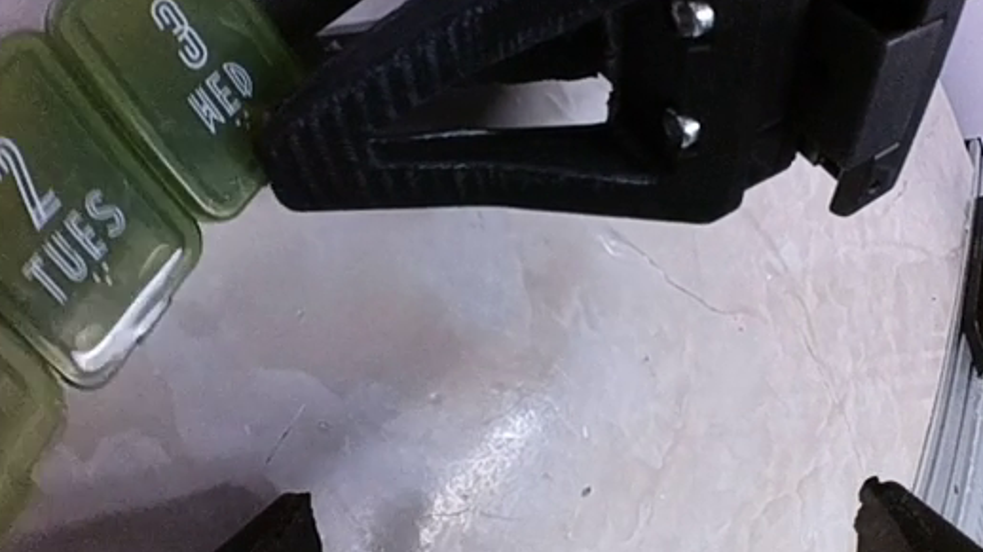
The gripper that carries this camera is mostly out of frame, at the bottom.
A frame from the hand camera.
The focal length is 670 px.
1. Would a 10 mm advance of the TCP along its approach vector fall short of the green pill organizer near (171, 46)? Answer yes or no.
yes
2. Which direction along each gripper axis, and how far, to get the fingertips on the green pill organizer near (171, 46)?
left 60 mm; up 71 mm; forward 21 mm
